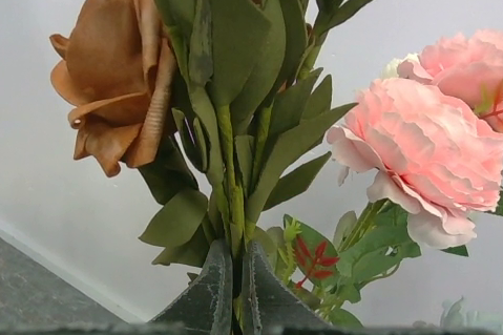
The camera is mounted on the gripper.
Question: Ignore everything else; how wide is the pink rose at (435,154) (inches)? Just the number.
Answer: 2.7

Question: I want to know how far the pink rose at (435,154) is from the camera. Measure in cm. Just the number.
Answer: 15.7

